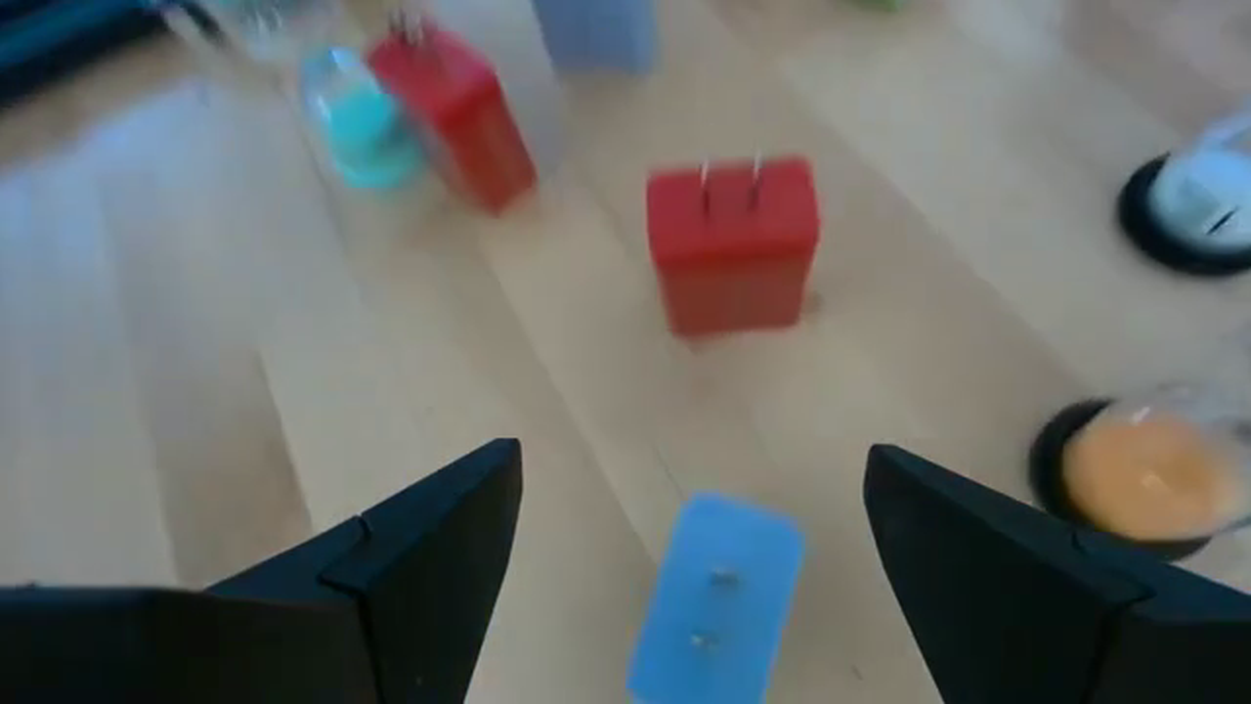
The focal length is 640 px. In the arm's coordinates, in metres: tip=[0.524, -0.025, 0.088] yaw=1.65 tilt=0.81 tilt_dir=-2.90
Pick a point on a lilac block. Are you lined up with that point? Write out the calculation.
Lilac block: pixel (714, 599)
Spot straight below the gripper: (703, 513)
Gap right in the picture ~ 0.002 m
Gap up in the picture ~ -0.018 m
Picture right, in the arm's axes = (cos(yaw), sin(yaw)) = (cos(1.65), sin(1.65)) = (-0.079, 0.997)
Picture up, in the arm's axes = (-sin(yaw), cos(yaw)) = (-0.997, -0.079)
Move = gap right * picture right + gap up * picture up = 0.002 * (-0.079, 0.997) + (-0.018) * (-0.997, -0.079) = (0.018, 0.003) m
Target = tip + move = (0.524, -0.025) + (0.018, 0.003) = (0.542, -0.022) m
Length of the move = sqrt(0.018**2 + 0.003**2) = 0.018 m
Lined up (within 0.02 m)? 0.018 < 0.02, so yes
